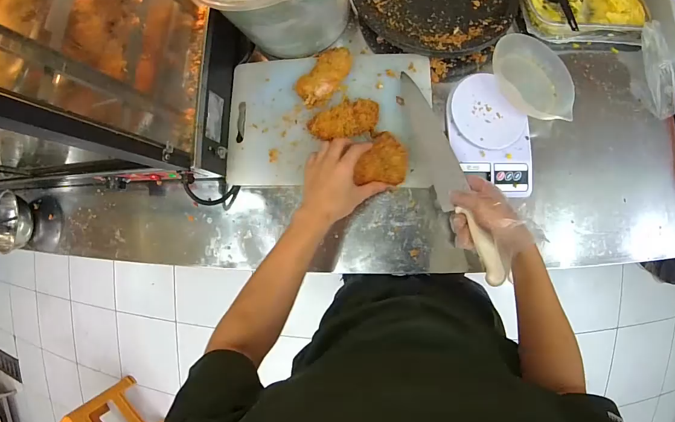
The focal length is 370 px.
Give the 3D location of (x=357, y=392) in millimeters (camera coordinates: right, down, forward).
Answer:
(20, 157, 296)

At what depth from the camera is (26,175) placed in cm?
61.0

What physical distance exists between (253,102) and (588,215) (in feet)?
2.040

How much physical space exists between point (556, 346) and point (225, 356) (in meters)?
0.402

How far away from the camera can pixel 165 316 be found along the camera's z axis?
1.628 metres

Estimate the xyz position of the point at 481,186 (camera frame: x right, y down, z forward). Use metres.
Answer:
(0.206, -0.034, 0.504)

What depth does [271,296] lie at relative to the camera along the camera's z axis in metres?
0.451

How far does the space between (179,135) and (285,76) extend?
219mm

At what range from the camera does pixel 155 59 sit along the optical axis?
520 millimetres

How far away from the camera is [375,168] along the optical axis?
1.876 ft

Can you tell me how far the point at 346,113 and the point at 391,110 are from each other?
0.075 m

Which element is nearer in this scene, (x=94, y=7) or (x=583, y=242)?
(x=94, y=7)

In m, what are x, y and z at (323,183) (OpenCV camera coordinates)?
(-0.019, -0.037, 0.500)

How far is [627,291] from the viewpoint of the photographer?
1240 mm

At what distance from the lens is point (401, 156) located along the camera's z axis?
554mm

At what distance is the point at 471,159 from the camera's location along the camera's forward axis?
1.818 ft

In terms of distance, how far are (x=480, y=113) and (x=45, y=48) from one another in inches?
22.96

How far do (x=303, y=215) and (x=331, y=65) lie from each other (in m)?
0.265

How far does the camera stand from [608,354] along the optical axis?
122.6cm
